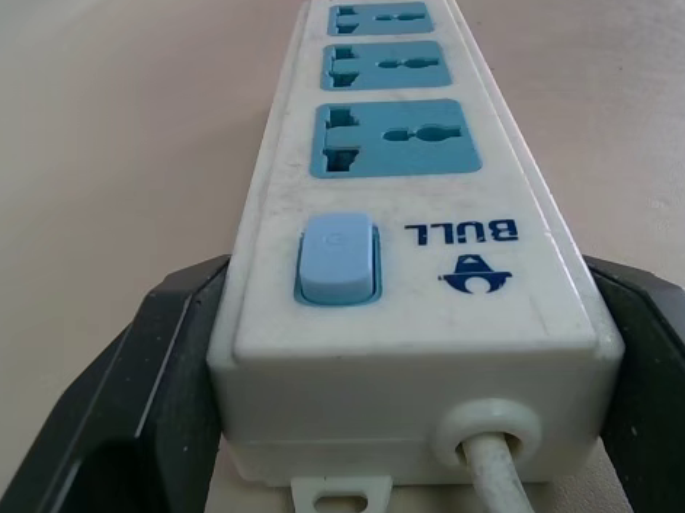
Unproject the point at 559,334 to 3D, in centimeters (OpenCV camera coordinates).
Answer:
(2.9, 1.0, 7.6)

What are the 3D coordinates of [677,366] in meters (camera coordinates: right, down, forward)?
(0.039, 0.013, 0.067)

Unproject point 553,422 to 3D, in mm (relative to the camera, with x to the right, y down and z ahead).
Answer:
(30, 24, 83)

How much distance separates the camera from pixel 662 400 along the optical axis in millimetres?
70

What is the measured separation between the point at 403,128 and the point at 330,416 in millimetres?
68

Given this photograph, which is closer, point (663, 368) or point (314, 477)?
point (663, 368)

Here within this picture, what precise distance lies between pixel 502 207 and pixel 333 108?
54 millimetres

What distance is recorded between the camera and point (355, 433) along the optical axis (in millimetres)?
87

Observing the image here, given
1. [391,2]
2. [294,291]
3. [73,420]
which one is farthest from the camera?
[391,2]

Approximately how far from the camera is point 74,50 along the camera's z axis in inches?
12.76

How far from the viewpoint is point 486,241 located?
0.092 meters

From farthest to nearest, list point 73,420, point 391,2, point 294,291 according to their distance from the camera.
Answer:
1. point 391,2
2. point 294,291
3. point 73,420

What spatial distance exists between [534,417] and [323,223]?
4.3 cm

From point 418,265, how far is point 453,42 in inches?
4.02

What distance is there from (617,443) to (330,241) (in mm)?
50

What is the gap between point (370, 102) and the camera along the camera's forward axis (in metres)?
0.137

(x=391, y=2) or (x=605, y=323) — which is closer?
(x=605, y=323)

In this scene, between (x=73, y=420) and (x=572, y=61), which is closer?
(x=73, y=420)

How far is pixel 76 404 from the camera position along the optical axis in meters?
0.065

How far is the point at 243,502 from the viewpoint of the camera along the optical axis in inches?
4.00

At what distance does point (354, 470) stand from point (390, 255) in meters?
0.036

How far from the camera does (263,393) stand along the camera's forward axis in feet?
0.264

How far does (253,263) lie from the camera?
92mm
